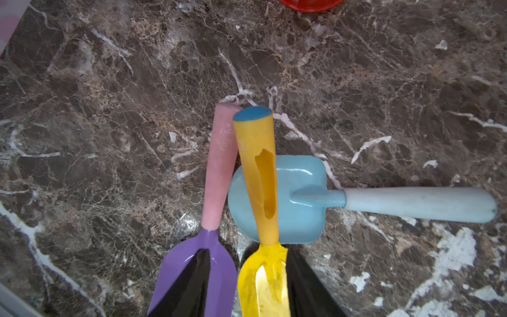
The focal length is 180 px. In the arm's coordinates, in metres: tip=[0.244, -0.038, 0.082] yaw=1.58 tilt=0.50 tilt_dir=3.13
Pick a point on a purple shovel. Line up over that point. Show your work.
Purple shovel: pixel (222, 154)
Where the gripper would land: (246, 220)
Gap right in the picture ≈ -0.020 m
Gap up in the picture ≈ 0.054 m
Picture right, in the arm's axes = (cos(yaw), sin(yaw)) = (cos(1.58), sin(1.58)) = (-0.009, 1.000)
Picture up, in the arm's axes = (-sin(yaw), cos(yaw)) = (-1.000, -0.009)
Move = gap right · picture right + gap up · picture up = -0.020 · (-0.009, 1.000) + 0.054 · (-1.000, -0.009) = (-0.054, -0.020) m
Goal = tip + move = (0.244, -0.038) + (-0.054, -0.020) = (0.190, -0.058) m
Distance to move = √((-0.054)² + (-0.020)²) = 0.058 m
Already lined up (within 0.02 m)? 0.058 ≥ 0.02, so no
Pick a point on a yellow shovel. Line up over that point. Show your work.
Yellow shovel: pixel (263, 275)
Where the gripper would land: (246, 220)
Gap right in the picture ≈ 0.015 m
Gap up in the picture ≈ -0.051 m
Picture right, in the arm's axes = (cos(yaw), sin(yaw)) = (cos(1.58), sin(1.58)) = (-0.009, 1.000)
Picture up, in the arm's axes = (-sin(yaw), cos(yaw)) = (-1.000, -0.009)
Move = gap right · picture right + gap up · picture up = 0.015 · (-0.009, 1.000) + (-0.051) · (-1.000, -0.009) = (0.051, 0.015) m
Goal = tip + move = (0.244, -0.038) + (0.051, 0.015) = (0.295, -0.023) m
Distance to move = √(0.051² + 0.015²) = 0.053 m
Already lined up (within 0.02 m)? 0.053 ≥ 0.02, so no
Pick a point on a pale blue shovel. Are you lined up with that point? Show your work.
Pale blue shovel: pixel (451, 204)
Where the gripper would land: (246, 220)
Gap right in the picture ≈ 0.155 m
Gap up in the picture ≈ 0.018 m
Picture right, in the arm's axes = (cos(yaw), sin(yaw)) = (cos(1.58), sin(1.58)) = (-0.009, 1.000)
Picture up, in the arm's axes = (-sin(yaw), cos(yaw)) = (-1.000, -0.009)
Move = gap right · picture right + gap up · picture up = 0.155 · (-0.009, 1.000) + 0.018 · (-1.000, -0.009) = (-0.019, 0.155) m
Goal = tip + move = (0.244, -0.038) + (-0.019, 0.155) = (0.225, 0.117) m
Distance to move = √((-0.019)² + 0.155²) = 0.156 m
Lined up (within 0.02 m)? 0.156 ≥ 0.02, so no
